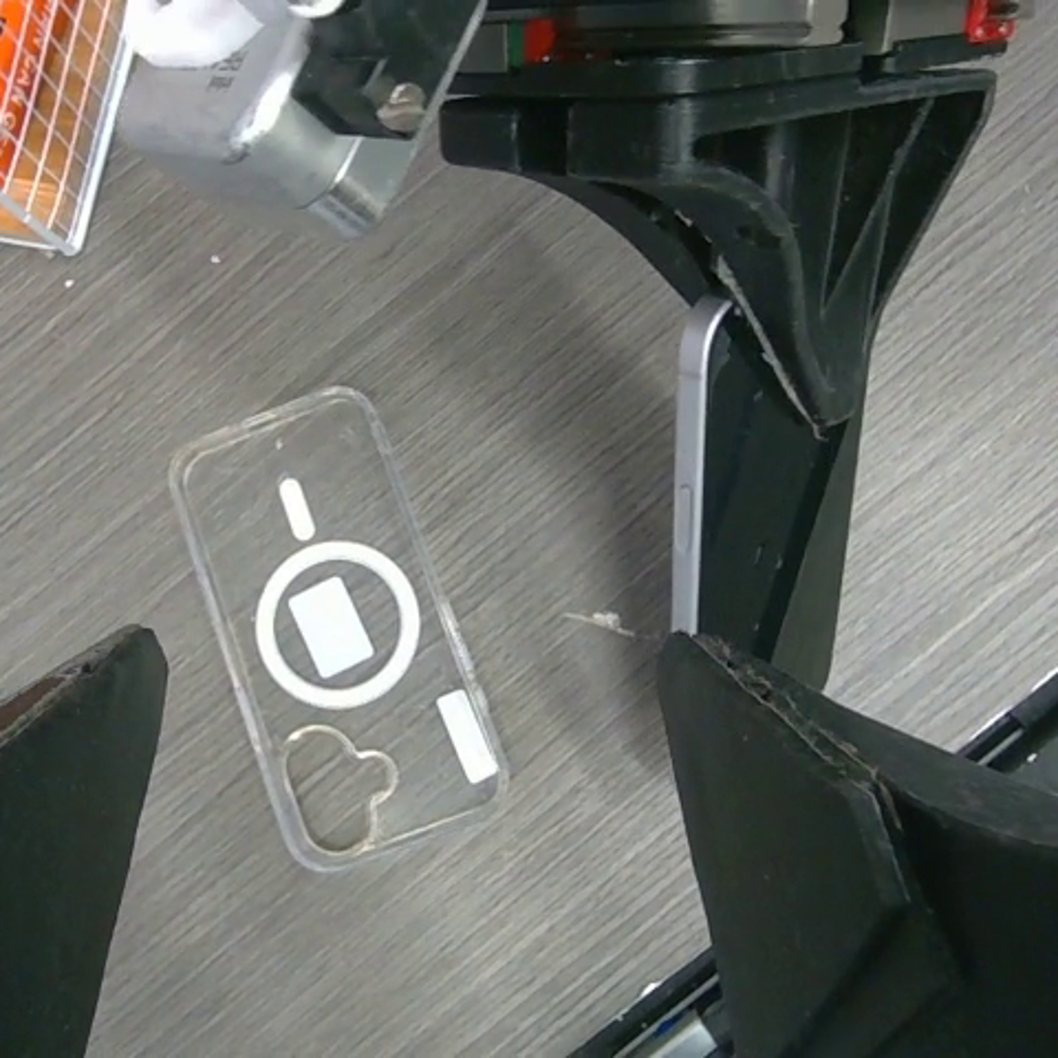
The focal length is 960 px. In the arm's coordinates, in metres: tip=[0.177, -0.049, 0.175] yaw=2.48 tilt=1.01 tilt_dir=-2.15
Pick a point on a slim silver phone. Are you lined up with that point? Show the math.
Slim silver phone: at (702, 342)
Going straight down, the gripper lands at: (492, 652)
Gap right in the picture ~ 0.052 m
Gap up in the picture ~ 0.065 m
Picture right, in the arm's axes = (cos(yaw), sin(yaw)) = (cos(2.48), sin(2.48)) = (-0.789, 0.614)
Picture up, in the arm's axes = (-sin(yaw), cos(yaw)) = (-0.614, -0.789)
Move = gap right * picture right + gap up * picture up = 0.052 * (-0.789, 0.614) + 0.065 * (-0.614, -0.789) = (-0.081, -0.019) m
New position = tip + move = (0.177, -0.049) + (-0.081, -0.019) = (0.096, -0.068) m
Length of the move = sqrt((-0.081)**2 + (-0.019)**2) = 0.083 m
Lined up (within 0.02 m)? 0.083 >= 0.02, so no
